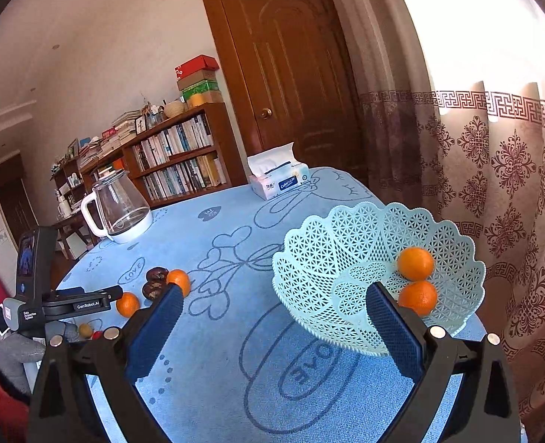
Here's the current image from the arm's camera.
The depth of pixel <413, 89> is 67 cm.
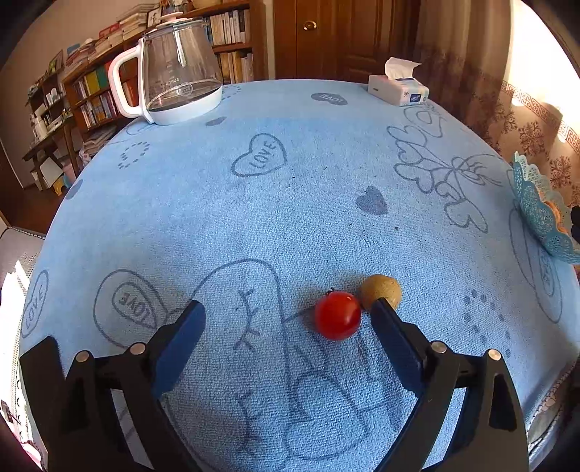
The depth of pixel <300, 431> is 8 cm.
